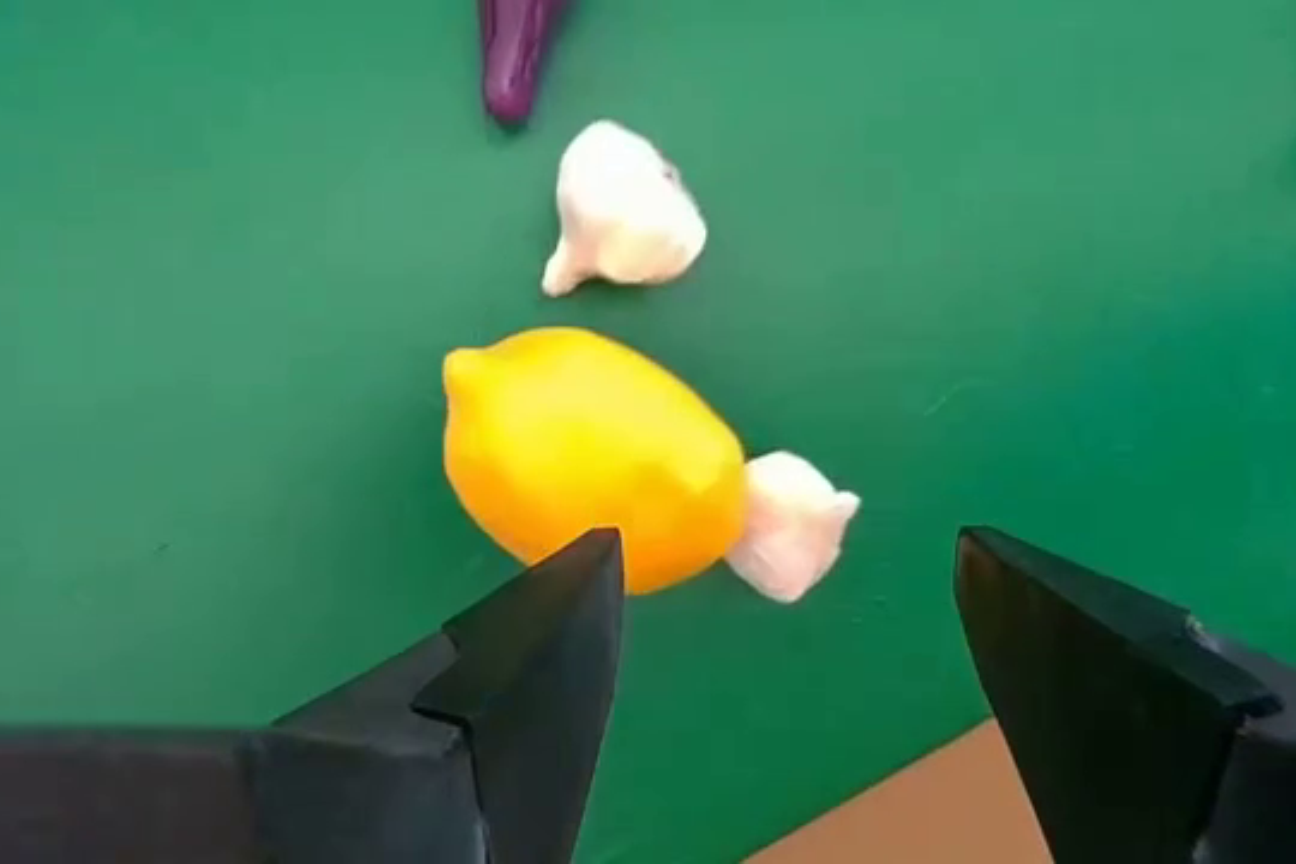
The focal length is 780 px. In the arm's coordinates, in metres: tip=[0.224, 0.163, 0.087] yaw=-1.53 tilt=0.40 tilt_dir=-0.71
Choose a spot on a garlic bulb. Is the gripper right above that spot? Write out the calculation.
Garlic bulb: at (788, 522)
Spot straight below the gripper: (699, 519)
Error right in the picture ≈ 0.028 m
Error up in the picture ≈ -0.005 m
Picture right, in the arm's axes = (cos(yaw), sin(yaw)) = (cos(-1.53), sin(-1.53)) = (0.041, -0.999)
Picture up, in the arm's axes = (-sin(yaw), cos(yaw)) = (0.999, 0.041)
Move = error right × picture right + error up × picture up = 0.028 × (0.041, -0.999) + (-0.005) × (0.999, 0.041) = (-0.004, -0.028) m
Goal = tip + move = (0.224, 0.163) + (-0.004, -0.028) = (0.220, 0.135) m
Distance to move = √((-0.004)² + (-0.028)²) = 0.028 m
Lined up (within 0.02 m)? 0.028 ≥ 0.02, so no
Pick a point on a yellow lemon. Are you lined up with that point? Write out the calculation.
Yellow lemon: at (591, 457)
Spot straight below the gripper: (699, 519)
Error right in the picture ≈ -0.021 m
Error up in the picture ≈ 0.013 m
Picture right, in the arm's axes = (cos(yaw), sin(yaw)) = (cos(-1.53), sin(-1.53)) = (0.041, -0.999)
Picture up, in the arm's axes = (-sin(yaw), cos(yaw)) = (0.999, 0.041)
Move = error right × picture right + error up × picture up = -0.021 × (0.041, -0.999) + 0.013 × (0.999, 0.041) = (0.012, 0.022) m
Goal = tip + move = (0.224, 0.163) + (0.012, 0.022) = (0.236, 0.185) m
Distance to move = √(0.012² + 0.022²) = 0.025 m
Lined up (within 0.02 m)? 0.025 ≥ 0.02, so no
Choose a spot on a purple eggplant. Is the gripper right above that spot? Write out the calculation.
Purple eggplant: at (514, 56)
Spot straight below the gripper: (699, 519)
Error right in the picture ≈ -0.034 m
Error up in the picture ≈ 0.099 m
Picture right, in the arm's axes = (cos(yaw), sin(yaw)) = (cos(-1.53), sin(-1.53)) = (0.041, -0.999)
Picture up, in the arm's axes = (-sin(yaw), cos(yaw)) = (0.999, 0.041)
Move = error right × picture right + error up × picture up = -0.034 × (0.041, -0.999) + 0.099 × (0.999, 0.041) = (0.098, 0.038) m
Goal = tip + move = (0.224, 0.163) + (0.098, 0.038) = (0.322, 0.201) m
Distance to move = √(0.098² + 0.038²) = 0.105 m
Lined up (within 0.02 m)? 0.105 ≥ 0.02, so no
